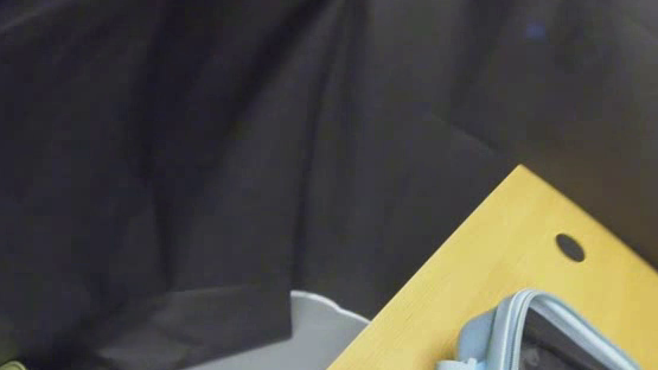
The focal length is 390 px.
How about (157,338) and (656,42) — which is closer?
(656,42)

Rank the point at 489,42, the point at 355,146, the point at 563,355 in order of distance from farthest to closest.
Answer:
the point at 355,146
the point at 489,42
the point at 563,355

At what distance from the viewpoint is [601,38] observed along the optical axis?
1.319 ft

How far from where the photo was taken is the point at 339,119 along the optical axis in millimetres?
700

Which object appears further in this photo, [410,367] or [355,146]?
[355,146]

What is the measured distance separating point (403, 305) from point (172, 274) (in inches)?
20.16

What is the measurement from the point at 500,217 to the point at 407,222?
31.3 centimetres

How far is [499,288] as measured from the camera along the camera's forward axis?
1.194 feet

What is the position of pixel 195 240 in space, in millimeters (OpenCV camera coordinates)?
(-250, 98, 666)

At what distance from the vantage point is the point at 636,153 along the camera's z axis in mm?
431

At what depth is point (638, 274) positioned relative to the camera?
17.53 inches

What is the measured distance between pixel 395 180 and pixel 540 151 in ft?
0.928

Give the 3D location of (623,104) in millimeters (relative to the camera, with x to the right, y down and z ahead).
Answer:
(399, -162, 420)

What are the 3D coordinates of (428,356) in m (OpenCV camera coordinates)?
(0.079, 0.164, 0.282)

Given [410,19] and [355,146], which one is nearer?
[410,19]

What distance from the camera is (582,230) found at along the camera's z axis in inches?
19.70

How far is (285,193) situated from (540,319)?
1.858ft

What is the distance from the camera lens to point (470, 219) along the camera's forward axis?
45.3 centimetres

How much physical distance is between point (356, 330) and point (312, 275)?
20.4 cm

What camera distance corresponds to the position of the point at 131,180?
1.664 feet

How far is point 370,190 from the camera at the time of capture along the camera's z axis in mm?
768

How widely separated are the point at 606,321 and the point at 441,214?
41.4cm

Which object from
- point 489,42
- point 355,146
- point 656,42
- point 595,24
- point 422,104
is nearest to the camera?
point 656,42
